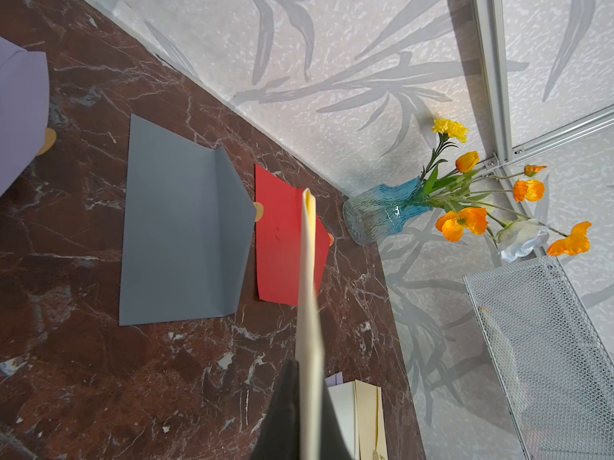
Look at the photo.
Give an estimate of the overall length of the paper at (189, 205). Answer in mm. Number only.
219
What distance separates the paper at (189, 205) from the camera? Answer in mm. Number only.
329
